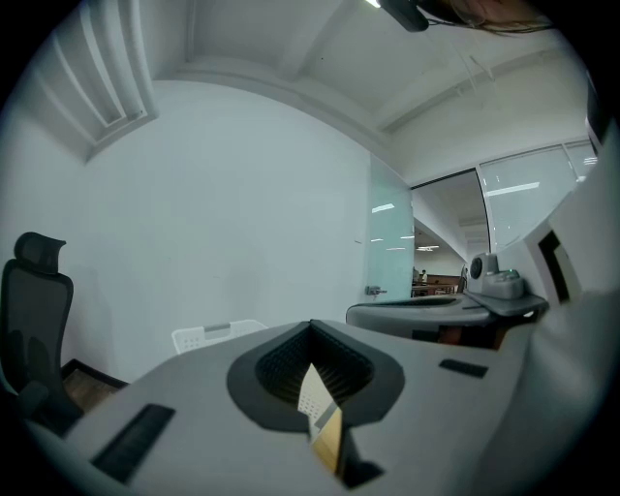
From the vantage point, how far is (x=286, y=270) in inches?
37.02

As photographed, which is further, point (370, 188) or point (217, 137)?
point (370, 188)

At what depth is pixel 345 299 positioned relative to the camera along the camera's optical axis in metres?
1.174

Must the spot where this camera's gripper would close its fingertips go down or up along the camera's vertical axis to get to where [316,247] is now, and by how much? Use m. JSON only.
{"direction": "up", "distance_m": 0.063}

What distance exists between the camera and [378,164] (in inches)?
52.39

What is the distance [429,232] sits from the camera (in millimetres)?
2637

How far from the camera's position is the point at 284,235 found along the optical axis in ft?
3.091

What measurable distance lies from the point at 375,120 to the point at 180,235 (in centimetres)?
274.7

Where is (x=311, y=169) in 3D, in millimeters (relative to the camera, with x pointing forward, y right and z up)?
(1055, 7, 623)

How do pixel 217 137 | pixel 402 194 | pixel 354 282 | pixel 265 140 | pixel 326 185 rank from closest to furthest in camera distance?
pixel 217 137 < pixel 265 140 < pixel 326 185 < pixel 354 282 < pixel 402 194

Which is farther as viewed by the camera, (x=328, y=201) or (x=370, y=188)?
(x=370, y=188)

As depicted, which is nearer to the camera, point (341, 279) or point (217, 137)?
point (217, 137)

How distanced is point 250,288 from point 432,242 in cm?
489.3

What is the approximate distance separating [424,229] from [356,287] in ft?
8.009

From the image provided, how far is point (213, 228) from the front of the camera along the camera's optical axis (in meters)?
0.737

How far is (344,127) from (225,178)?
1612 mm

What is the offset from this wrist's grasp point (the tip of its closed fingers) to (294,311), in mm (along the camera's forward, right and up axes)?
(844, -121, -377)

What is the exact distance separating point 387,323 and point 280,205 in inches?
37.25

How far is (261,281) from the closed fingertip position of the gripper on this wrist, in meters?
0.824

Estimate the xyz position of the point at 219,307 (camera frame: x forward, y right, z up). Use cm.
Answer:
(73.1, -52.5, -33.9)

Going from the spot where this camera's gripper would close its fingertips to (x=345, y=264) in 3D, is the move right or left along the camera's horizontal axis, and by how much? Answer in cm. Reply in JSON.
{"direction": "right", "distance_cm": 27.9}

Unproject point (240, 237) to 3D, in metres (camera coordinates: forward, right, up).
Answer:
(0.811, -0.410, 0.065)

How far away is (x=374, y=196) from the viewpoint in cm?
126.0

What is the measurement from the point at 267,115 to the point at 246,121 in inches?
7.52

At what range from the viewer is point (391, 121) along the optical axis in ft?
5.108

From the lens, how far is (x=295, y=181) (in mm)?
991

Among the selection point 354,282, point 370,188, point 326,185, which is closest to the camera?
point 326,185
